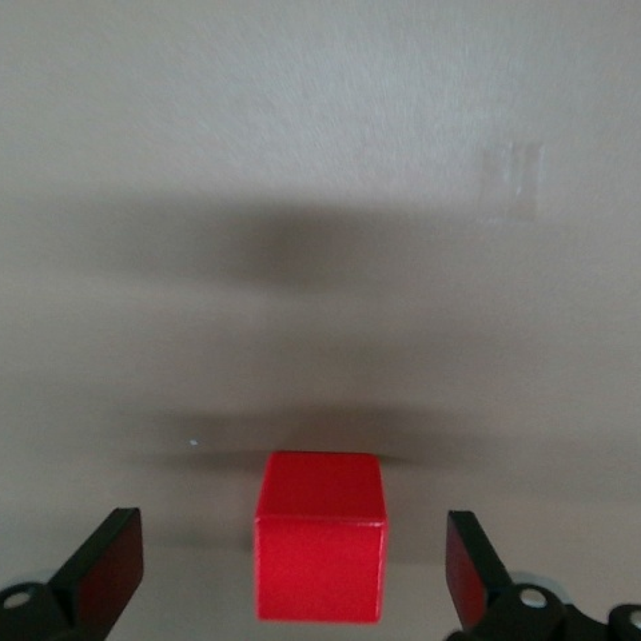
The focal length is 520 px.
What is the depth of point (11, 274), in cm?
21.3
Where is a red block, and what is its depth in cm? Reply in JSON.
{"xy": [322, 554], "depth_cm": 19.5}
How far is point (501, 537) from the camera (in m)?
0.25
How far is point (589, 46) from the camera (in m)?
0.19
